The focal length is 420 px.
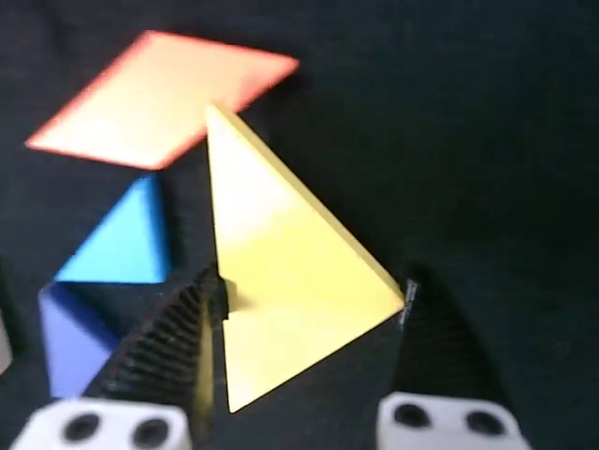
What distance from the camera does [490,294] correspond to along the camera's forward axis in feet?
0.447

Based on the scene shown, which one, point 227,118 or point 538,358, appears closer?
point 227,118

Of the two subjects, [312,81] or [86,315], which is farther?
[86,315]

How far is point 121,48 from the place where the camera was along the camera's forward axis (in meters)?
0.110

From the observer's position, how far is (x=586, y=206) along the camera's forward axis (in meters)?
0.122

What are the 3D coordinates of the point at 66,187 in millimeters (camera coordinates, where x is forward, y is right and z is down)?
(128, -68, -9)

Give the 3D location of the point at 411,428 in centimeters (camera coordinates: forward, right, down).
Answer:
(7.3, 2.0, 3.6)

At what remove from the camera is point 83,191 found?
128mm

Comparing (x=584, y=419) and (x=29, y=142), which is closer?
(x=29, y=142)

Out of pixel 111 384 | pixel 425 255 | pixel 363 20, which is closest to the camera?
pixel 111 384

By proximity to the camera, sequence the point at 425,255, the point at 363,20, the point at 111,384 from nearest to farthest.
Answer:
the point at 111,384, the point at 363,20, the point at 425,255

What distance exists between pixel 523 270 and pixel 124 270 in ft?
0.401

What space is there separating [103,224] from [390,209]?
0.275 feet

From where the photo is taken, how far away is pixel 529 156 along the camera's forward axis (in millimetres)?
116

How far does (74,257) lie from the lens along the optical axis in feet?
0.454

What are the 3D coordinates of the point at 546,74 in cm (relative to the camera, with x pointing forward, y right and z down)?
(10.7, 6.3, -3.6)

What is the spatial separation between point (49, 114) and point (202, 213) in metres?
0.050

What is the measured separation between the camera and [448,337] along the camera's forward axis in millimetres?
95

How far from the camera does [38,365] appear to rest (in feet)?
0.523

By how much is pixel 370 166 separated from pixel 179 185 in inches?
2.20

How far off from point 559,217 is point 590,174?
0.014 m

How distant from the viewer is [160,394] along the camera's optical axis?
0.267 feet

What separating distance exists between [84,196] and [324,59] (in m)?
0.081
